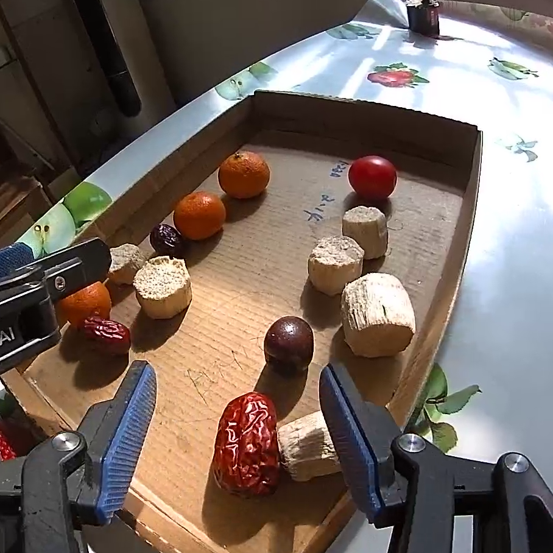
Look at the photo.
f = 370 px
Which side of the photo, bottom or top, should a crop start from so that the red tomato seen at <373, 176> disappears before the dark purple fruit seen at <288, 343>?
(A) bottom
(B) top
(B) top
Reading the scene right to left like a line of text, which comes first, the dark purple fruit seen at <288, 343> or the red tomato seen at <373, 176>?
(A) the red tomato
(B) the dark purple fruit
(A) the red tomato
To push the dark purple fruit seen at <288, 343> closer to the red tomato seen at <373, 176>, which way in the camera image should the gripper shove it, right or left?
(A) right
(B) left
(A) right
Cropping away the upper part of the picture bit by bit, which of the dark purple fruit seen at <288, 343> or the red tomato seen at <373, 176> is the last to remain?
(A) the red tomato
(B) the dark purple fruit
(B) the dark purple fruit
